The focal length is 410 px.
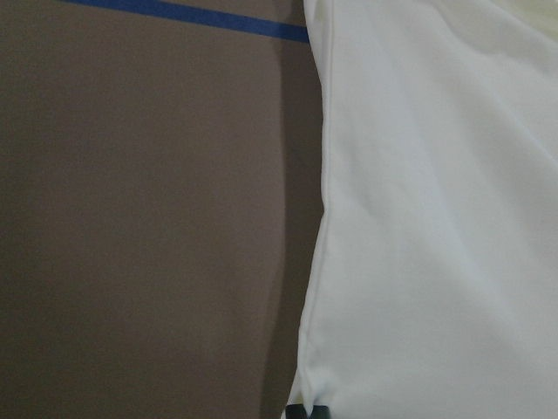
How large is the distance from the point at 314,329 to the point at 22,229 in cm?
12.6

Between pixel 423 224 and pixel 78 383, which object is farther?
pixel 423 224

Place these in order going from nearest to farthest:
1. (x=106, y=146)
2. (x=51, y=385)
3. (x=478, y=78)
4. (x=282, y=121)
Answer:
(x=51, y=385)
(x=106, y=146)
(x=282, y=121)
(x=478, y=78)

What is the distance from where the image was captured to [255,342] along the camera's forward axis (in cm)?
16.7

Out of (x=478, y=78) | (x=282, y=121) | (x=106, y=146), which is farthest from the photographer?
(x=478, y=78)

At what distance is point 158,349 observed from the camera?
0.16 m

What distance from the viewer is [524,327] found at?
0.19 metres

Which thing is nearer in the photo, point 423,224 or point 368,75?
point 423,224

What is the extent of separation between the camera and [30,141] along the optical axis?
17.5 centimetres

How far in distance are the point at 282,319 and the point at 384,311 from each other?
4.4cm

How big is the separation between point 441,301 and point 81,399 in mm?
153

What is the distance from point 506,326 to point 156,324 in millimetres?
156

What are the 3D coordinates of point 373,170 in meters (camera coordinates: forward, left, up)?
(0.194, -0.045, 0.020)

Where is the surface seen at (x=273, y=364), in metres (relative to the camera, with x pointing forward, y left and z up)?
(0.166, 0.003, -0.062)

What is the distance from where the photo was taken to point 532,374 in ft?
0.60

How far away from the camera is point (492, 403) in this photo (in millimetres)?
175

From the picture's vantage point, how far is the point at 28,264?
0.16m

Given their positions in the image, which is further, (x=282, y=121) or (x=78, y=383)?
(x=282, y=121)

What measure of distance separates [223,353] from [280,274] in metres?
0.04

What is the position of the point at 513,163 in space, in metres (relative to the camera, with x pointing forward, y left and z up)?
(0.218, -0.126, 0.026)

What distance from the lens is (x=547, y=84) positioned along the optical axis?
241 mm

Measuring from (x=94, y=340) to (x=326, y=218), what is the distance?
107 millimetres

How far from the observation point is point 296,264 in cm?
18.0
